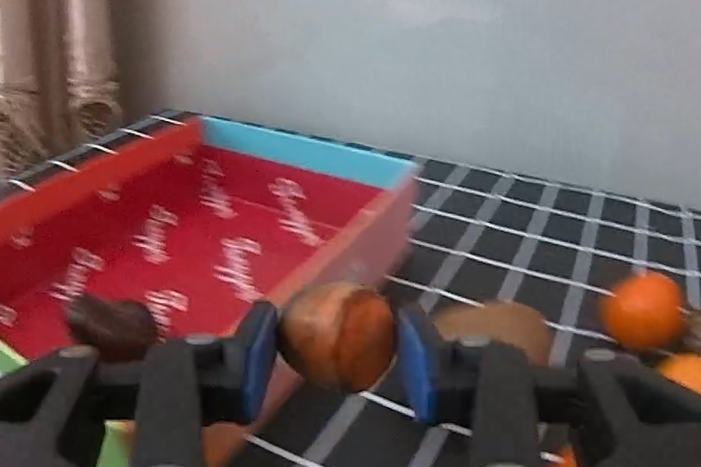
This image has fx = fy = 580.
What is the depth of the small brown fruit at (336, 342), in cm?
12.6
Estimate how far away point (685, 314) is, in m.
0.271
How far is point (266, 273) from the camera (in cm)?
33.7
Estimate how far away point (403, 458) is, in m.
0.219
